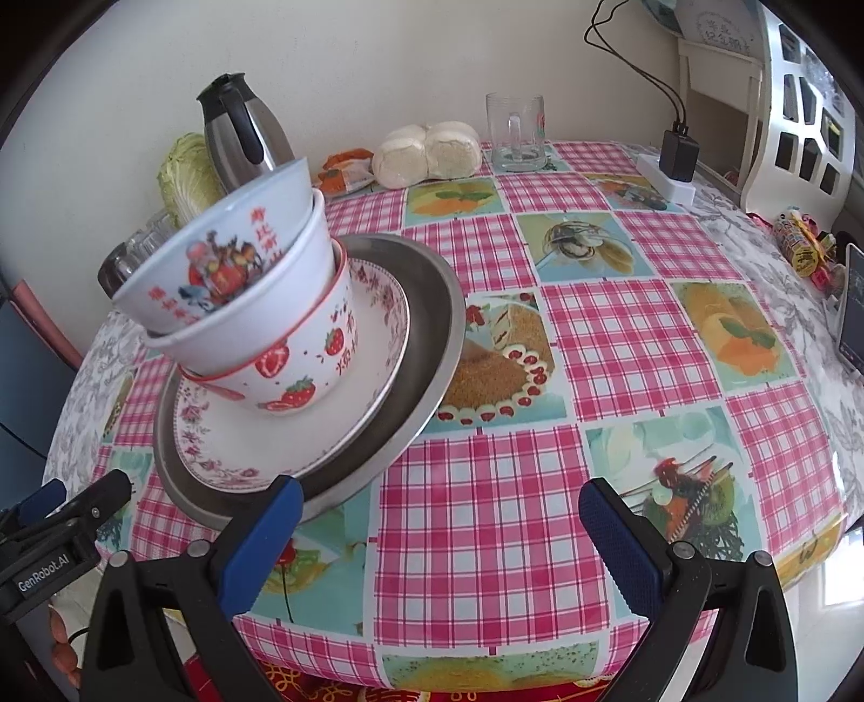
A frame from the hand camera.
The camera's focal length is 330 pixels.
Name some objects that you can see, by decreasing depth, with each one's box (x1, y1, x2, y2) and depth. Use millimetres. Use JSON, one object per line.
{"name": "orange snack package", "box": [316, 148, 375, 199], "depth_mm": 403}
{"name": "white bread bun", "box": [372, 125, 428, 189], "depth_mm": 367}
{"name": "white bread bun", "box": [426, 121, 483, 179], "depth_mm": 357}
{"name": "clear glass mug", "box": [486, 93, 546, 172], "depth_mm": 310}
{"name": "white power strip", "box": [636, 154, 695, 206], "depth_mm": 301}
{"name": "round metal tray", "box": [154, 234, 465, 530], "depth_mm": 190}
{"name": "white floral plate", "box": [174, 260, 410, 493], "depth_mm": 178}
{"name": "white ceramic bowl", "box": [180, 239, 358, 414], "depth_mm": 147}
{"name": "white ceramic bowl", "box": [144, 190, 336, 375], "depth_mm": 112}
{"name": "white ceramic bowl", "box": [113, 158, 313, 334], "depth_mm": 90}

